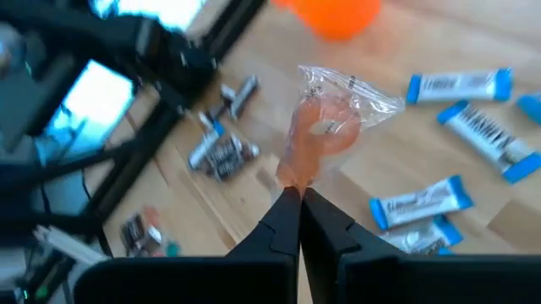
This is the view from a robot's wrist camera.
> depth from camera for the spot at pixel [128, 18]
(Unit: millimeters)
409 millimeters
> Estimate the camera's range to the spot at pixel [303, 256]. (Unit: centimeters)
9.3 centimeters
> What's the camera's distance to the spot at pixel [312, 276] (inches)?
3.3 inches
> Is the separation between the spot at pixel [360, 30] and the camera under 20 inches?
Yes
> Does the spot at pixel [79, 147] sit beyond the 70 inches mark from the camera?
No
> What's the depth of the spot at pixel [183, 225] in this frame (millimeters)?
456 millimeters
